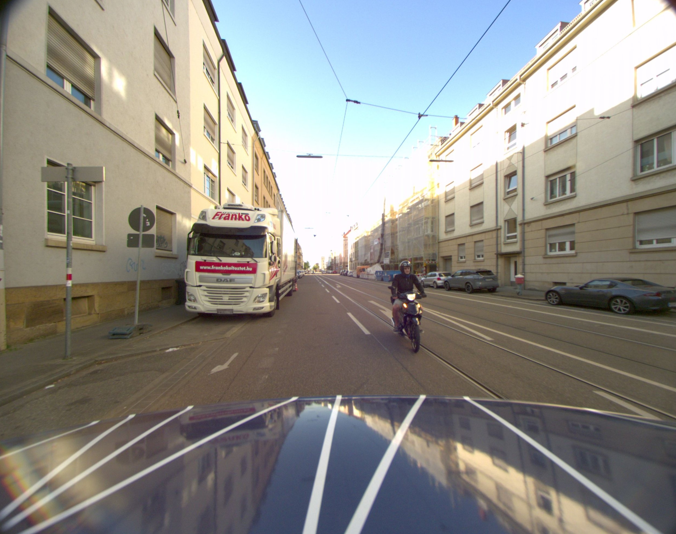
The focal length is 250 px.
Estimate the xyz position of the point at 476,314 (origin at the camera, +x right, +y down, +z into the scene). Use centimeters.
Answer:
(493, 172, 879)

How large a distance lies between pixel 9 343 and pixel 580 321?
14198mm

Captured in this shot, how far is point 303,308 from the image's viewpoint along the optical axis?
35.7ft

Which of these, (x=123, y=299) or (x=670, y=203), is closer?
(x=123, y=299)

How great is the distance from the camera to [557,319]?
8025mm

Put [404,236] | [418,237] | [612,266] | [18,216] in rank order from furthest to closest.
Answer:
[404,236] → [418,237] → [612,266] → [18,216]

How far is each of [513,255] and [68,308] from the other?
2226 centimetres

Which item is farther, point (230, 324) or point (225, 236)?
point (230, 324)

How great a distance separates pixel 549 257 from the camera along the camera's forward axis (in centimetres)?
1481

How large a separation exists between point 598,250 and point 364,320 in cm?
1324

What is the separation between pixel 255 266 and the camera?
23.4 ft

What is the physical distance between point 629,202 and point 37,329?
20.7m

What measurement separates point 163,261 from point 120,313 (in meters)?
2.74

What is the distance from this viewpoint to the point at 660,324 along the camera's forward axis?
749 cm

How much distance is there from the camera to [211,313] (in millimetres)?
6934

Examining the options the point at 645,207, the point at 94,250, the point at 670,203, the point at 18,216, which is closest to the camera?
the point at 18,216

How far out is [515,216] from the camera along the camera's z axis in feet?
57.3

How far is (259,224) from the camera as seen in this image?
756 centimetres

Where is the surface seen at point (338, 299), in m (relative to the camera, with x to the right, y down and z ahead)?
(0.01, 1.82, 13.66)

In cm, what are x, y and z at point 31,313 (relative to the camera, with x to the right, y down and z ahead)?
(-622, 95, 503)

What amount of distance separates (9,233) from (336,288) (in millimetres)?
18630

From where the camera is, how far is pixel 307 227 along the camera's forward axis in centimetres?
4327

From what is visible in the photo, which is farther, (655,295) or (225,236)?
(655,295)
